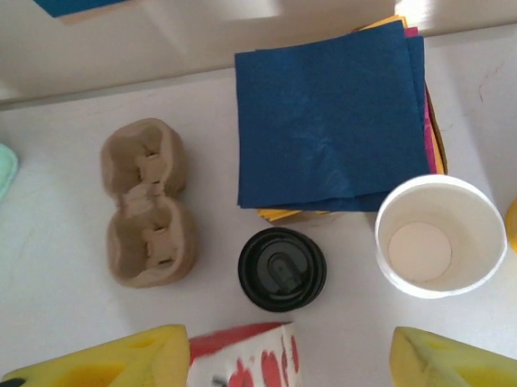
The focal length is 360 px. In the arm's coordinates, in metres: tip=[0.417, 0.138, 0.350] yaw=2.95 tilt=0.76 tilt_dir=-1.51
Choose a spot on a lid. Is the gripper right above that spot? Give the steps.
Lid: at (281, 263)
Where the gripper would land: (356, 318)
Gap right in the image ~ -0.075 m
Gap up in the image ~ 0.059 m
Image right, in the arm's axes = (cos(yaw), sin(yaw)) = (cos(2.95), sin(2.95)) = (-0.982, 0.190)
Image up, in the arm's axes = (-sin(yaw), cos(yaw)) = (-0.190, -0.982)
Move = gap right * image right + gap up * image up = -0.075 * (-0.982, 0.190) + 0.059 * (-0.190, -0.982) = (0.062, -0.072) m
Target = tip + move = (0.417, 0.138) + (0.062, -0.072) = (0.479, 0.066) m
Length of the move = sqrt(0.062**2 + (-0.072)**2) = 0.095 m
Lined up (within 0.02 m)? 0.095 >= 0.02, so no
